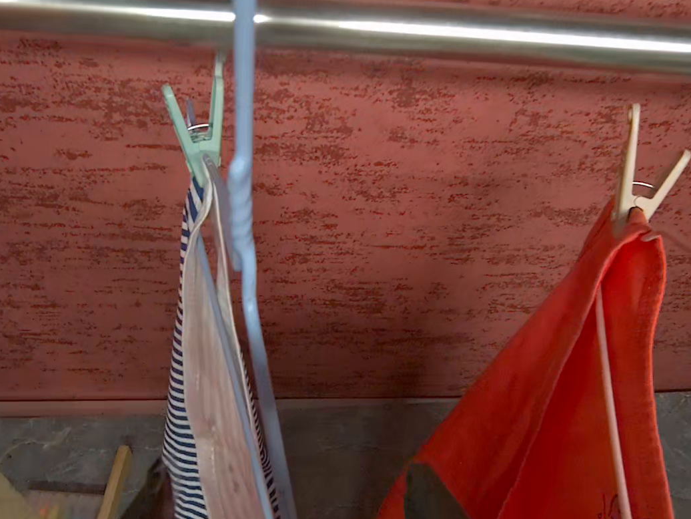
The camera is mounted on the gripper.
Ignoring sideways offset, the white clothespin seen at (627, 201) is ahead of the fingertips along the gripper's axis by 19 cm.
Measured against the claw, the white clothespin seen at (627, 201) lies right.
